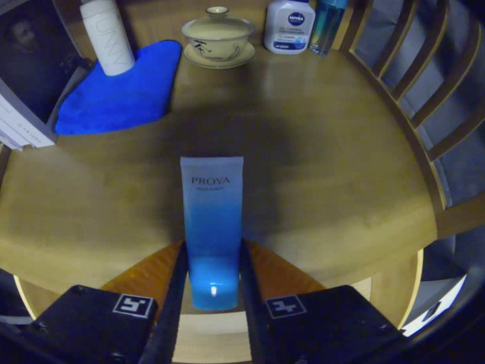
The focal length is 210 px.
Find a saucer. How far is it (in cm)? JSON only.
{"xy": [220, 64], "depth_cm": 22.2}
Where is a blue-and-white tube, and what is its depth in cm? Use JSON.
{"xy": [211, 219], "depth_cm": 11.4}
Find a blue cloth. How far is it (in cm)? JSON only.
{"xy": [121, 94], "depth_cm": 19.6}
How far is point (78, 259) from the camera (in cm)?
12.9
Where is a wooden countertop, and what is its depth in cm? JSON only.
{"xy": [331, 170], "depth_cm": 16.6}
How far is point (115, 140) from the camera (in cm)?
18.8
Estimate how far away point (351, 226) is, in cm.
13.9
